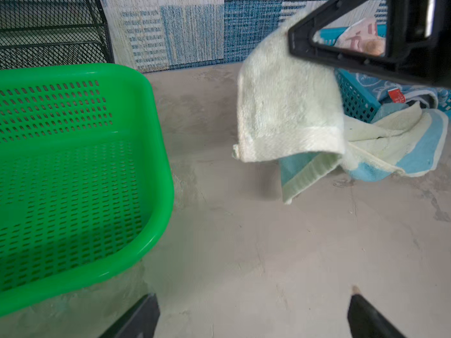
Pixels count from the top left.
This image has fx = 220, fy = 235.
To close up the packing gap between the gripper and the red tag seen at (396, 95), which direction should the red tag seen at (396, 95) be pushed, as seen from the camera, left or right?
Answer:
Left
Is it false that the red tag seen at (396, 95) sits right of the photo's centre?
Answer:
No
